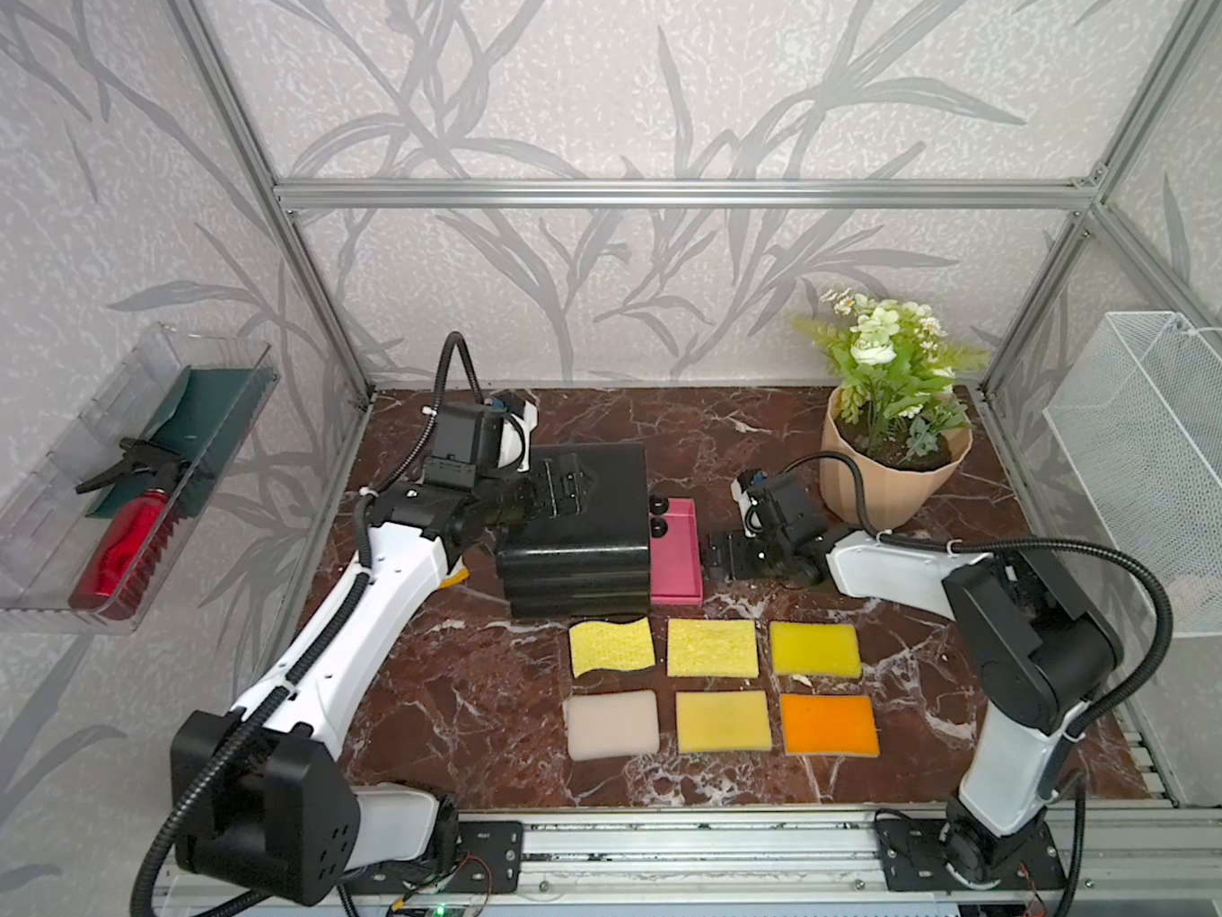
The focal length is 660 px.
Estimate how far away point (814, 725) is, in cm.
83.9
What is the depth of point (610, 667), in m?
0.881
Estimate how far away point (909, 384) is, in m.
0.854
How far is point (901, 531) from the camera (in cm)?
103.0
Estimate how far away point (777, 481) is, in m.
0.781
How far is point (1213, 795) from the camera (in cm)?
79.5
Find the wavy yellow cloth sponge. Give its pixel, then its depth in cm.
(594, 645), 89.4 cm
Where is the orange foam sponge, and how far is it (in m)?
(814, 724), 0.842 m
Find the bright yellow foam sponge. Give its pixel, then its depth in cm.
(831, 650), 90.1 cm
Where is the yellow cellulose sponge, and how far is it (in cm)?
(695, 648), 90.1 cm
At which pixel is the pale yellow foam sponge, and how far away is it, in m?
(707, 720), 0.833 m
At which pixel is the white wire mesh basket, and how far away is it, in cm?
(1219, 512), 63.6 cm
